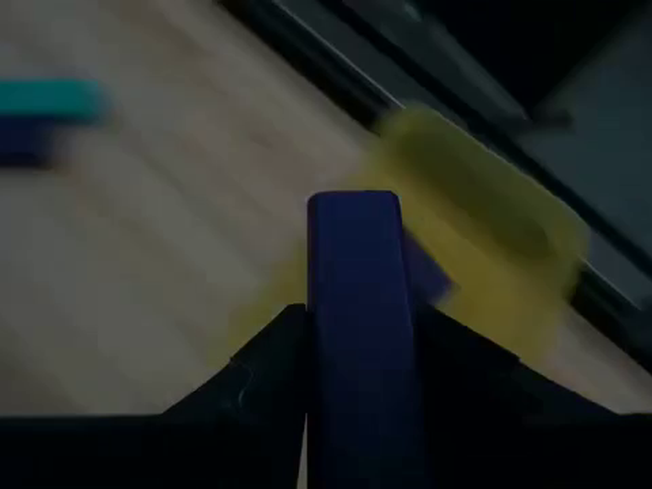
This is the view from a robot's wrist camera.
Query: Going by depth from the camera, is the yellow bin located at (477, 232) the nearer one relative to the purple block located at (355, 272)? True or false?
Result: false
